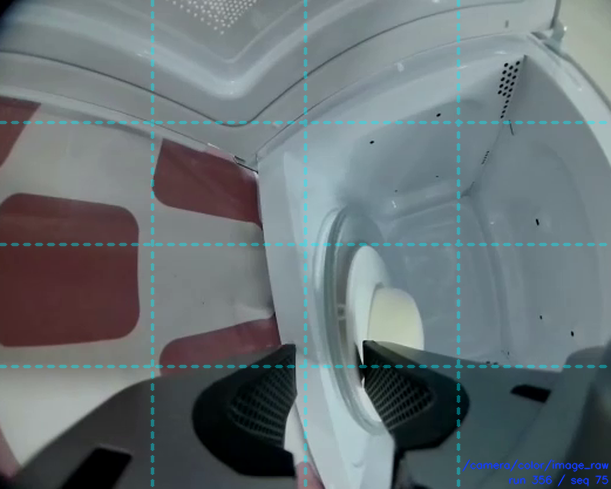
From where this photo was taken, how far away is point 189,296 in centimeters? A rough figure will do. About 9 cm
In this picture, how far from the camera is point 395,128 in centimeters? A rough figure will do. About 12 cm
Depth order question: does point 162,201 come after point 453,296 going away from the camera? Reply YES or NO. NO
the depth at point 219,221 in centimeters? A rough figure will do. About 12 cm
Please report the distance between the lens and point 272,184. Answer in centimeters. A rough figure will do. About 12 cm
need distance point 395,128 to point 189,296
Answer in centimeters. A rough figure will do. About 19 cm
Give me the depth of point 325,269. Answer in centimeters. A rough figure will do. About 12 cm
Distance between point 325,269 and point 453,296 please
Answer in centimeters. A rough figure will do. About 27 cm
